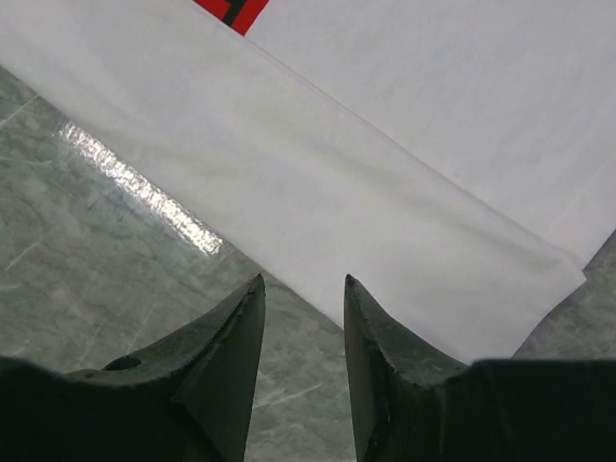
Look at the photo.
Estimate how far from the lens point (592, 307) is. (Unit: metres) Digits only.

0.217

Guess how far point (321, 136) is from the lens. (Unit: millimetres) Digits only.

235

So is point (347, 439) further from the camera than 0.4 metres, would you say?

No.

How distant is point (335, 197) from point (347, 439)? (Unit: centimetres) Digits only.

13.8

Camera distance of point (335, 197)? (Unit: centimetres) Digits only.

23.5

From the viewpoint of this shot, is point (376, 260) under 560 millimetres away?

Yes.

